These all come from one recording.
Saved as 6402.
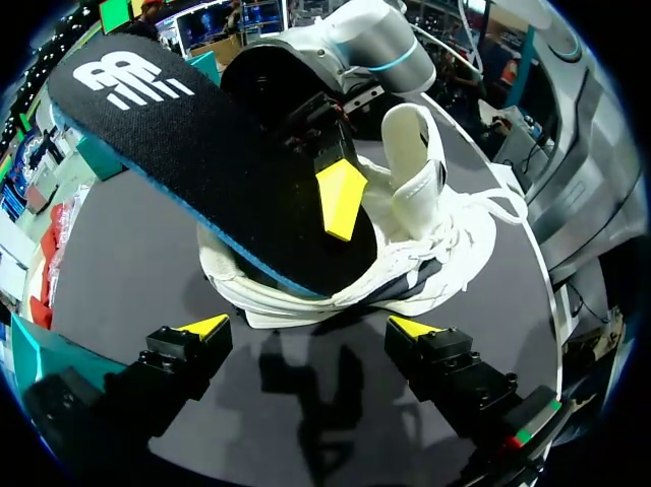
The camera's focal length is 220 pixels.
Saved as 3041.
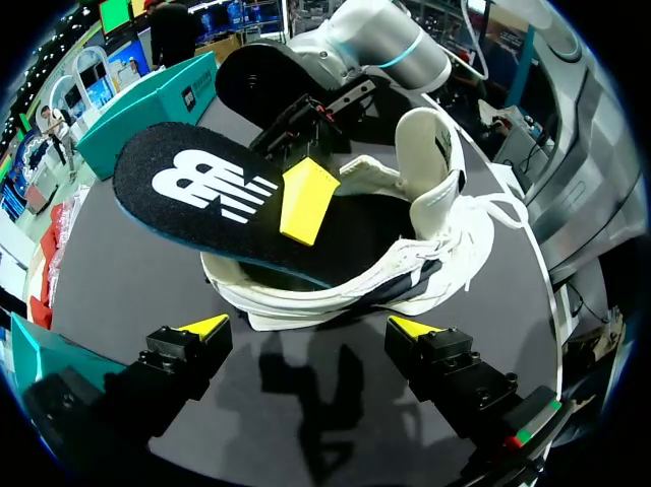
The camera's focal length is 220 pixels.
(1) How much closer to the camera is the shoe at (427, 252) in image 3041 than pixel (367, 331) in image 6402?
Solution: 70 millimetres
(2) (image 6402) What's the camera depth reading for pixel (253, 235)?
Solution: Around 82 millimetres
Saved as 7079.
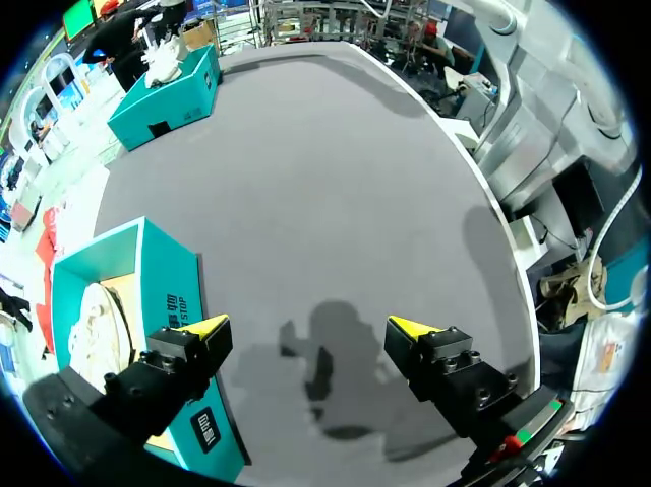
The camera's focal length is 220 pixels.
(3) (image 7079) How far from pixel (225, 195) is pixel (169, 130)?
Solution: Around 344 millimetres
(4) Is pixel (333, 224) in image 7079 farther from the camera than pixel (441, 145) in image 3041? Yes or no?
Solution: Yes
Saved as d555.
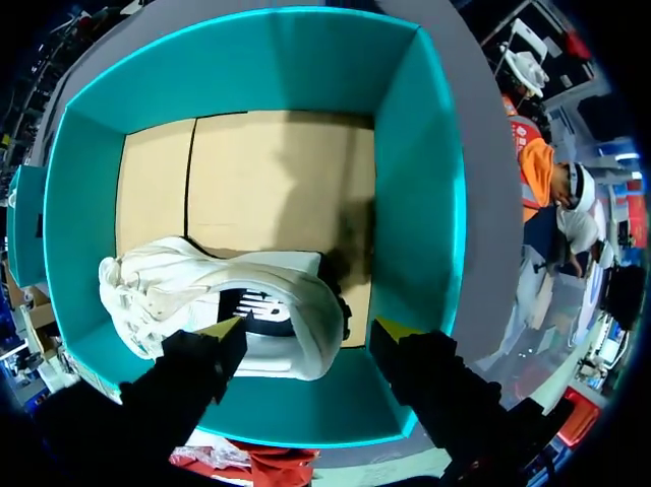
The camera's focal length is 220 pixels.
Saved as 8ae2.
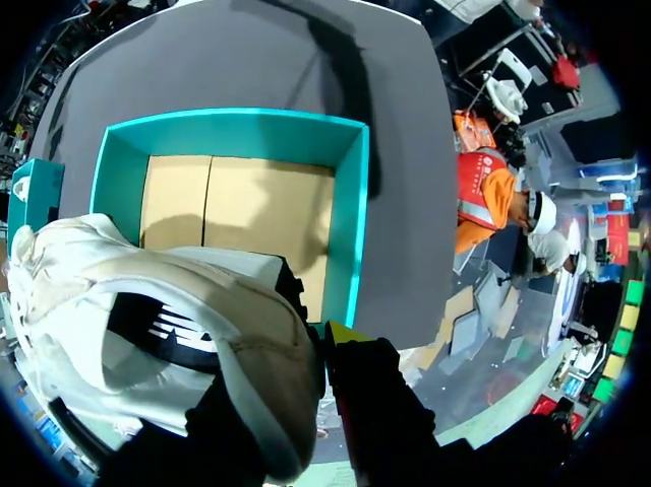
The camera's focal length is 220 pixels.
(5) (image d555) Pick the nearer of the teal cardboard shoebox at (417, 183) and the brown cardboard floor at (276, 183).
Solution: The teal cardboard shoebox
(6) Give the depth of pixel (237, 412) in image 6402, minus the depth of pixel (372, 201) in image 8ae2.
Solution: -225 millimetres
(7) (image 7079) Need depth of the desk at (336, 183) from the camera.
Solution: Around 371 millimetres
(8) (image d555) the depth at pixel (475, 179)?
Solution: Around 230 millimetres
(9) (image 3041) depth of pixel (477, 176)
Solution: Around 303 millimetres
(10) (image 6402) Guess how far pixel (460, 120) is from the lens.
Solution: Around 1747 millimetres
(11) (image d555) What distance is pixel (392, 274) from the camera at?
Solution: Around 172 millimetres
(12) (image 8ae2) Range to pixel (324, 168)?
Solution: Around 352 millimetres
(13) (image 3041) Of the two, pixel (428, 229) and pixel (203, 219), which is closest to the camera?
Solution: Pixel (203, 219)
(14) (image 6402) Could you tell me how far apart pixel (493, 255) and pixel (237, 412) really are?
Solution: Around 362 millimetres
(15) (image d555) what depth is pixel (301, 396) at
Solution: Around 148 millimetres
